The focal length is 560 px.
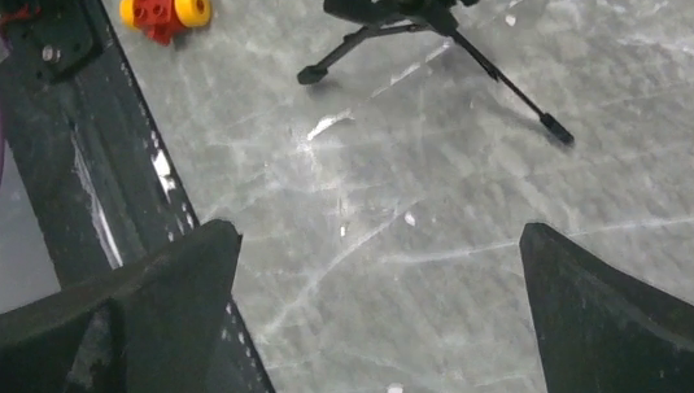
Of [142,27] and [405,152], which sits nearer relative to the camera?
[405,152]

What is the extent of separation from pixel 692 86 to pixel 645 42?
3.8 cm

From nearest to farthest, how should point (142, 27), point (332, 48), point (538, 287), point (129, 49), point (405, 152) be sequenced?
1. point (538, 287)
2. point (405, 152)
3. point (332, 48)
4. point (142, 27)
5. point (129, 49)

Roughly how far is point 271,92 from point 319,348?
17.8cm

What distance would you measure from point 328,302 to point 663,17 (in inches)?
10.77

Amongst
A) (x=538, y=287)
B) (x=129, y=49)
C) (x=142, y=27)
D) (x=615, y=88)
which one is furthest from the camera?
(x=129, y=49)

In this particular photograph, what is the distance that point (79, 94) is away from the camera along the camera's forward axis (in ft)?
1.513

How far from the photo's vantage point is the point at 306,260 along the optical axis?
0.382 m

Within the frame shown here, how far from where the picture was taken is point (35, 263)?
455 millimetres

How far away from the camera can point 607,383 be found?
8.3 centimetres

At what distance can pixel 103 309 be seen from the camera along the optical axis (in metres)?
0.089

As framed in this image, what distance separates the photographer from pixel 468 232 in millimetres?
346

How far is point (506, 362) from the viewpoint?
1.087 feet

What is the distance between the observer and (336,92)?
38.5 cm

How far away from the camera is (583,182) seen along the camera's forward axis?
0.324m

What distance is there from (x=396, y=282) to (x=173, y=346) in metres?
0.258

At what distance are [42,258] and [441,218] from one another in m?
0.309

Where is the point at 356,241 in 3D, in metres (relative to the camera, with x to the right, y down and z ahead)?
(0.007, 0.029, 0.371)

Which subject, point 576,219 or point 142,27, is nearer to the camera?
point 576,219

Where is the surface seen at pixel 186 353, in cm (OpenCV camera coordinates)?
(-3.1, 3.1, 11.7)

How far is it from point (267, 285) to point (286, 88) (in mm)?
136

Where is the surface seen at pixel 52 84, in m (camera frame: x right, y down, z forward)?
(-0.234, -0.090, 0.465)

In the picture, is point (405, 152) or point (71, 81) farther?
point (71, 81)
